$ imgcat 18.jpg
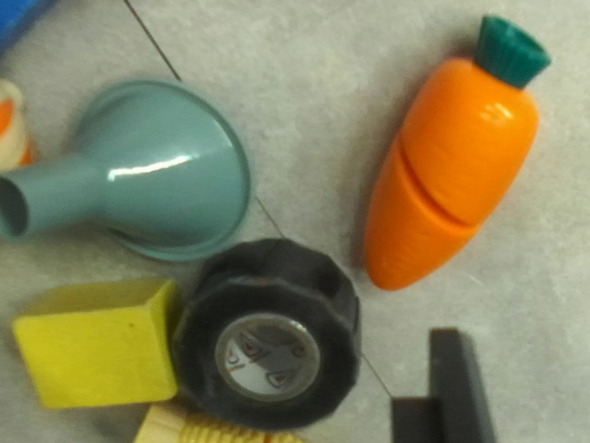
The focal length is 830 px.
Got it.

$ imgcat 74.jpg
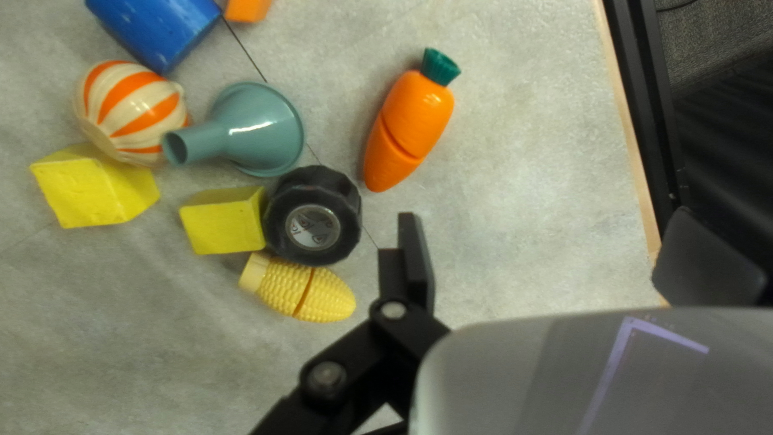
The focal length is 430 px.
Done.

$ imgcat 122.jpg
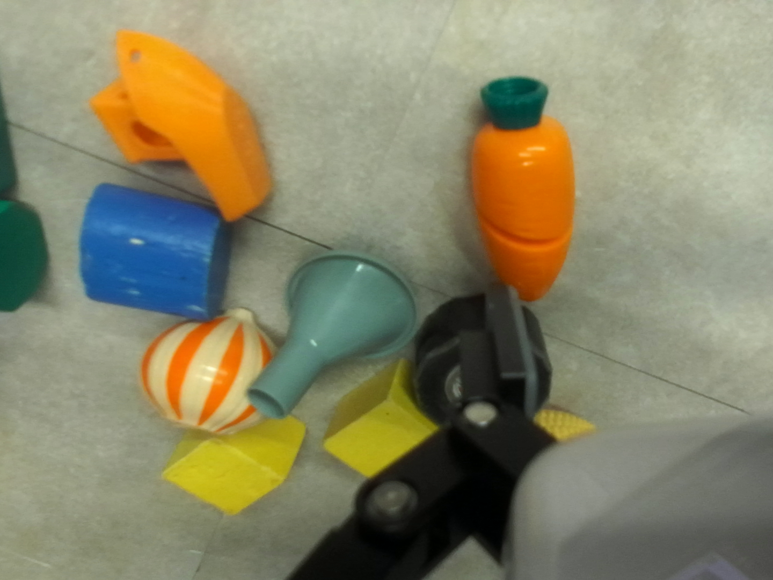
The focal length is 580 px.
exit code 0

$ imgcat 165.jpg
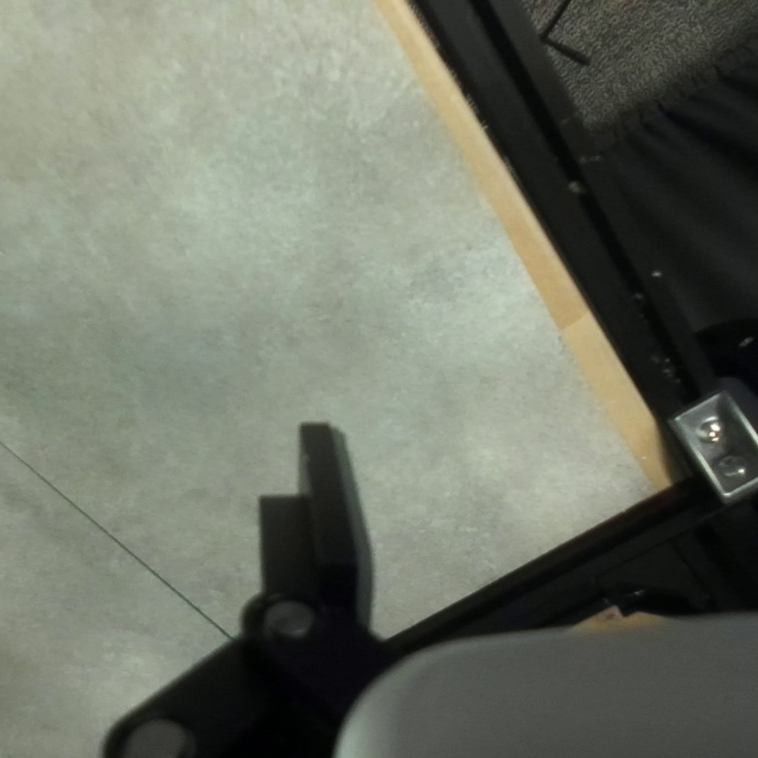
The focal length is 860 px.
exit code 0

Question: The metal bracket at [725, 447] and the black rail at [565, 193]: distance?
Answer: 0.11 metres

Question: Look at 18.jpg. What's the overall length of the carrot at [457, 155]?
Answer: 0.08 metres

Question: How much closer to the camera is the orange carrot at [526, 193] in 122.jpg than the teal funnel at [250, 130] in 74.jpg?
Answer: 0.04 metres

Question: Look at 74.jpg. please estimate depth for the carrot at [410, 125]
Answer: 0.21 metres

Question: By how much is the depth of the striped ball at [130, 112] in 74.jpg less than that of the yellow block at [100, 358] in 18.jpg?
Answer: 0.05 metres

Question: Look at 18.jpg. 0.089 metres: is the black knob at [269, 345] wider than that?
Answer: nope

